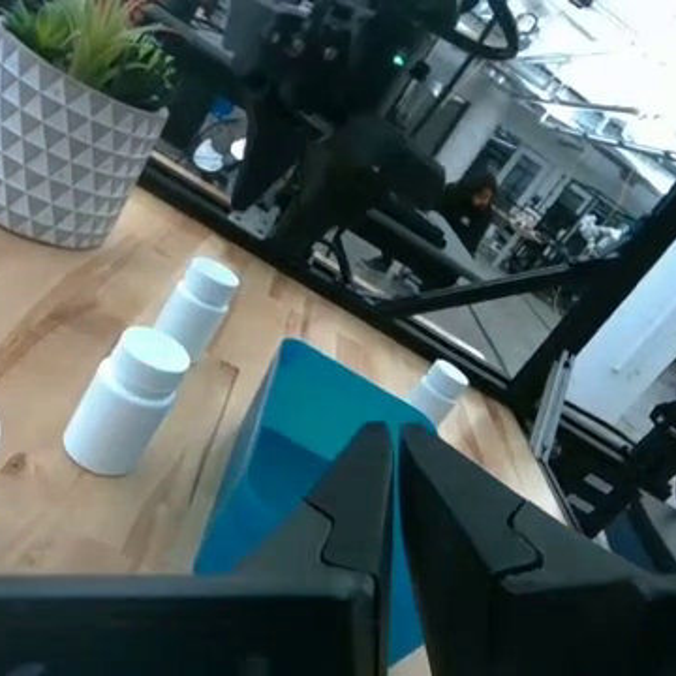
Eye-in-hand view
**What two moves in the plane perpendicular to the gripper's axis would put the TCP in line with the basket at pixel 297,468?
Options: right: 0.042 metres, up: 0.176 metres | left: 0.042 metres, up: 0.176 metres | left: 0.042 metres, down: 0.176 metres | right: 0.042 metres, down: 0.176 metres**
left: 0.042 metres, down: 0.176 metres

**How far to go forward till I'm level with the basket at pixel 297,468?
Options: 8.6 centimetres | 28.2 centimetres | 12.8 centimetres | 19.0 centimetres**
28.2 centimetres

